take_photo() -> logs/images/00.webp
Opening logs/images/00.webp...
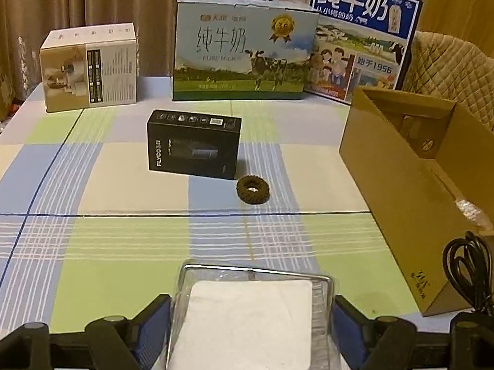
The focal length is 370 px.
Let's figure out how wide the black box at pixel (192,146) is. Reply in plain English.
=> 90 mm wide.
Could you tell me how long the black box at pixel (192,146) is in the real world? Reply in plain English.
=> It's 128 mm long.
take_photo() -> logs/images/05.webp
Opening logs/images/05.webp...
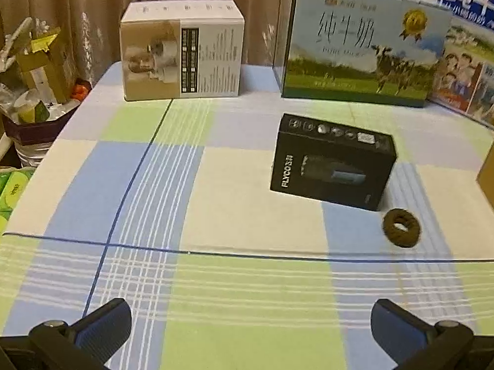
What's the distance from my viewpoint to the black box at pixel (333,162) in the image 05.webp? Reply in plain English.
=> Looks like 377 mm.
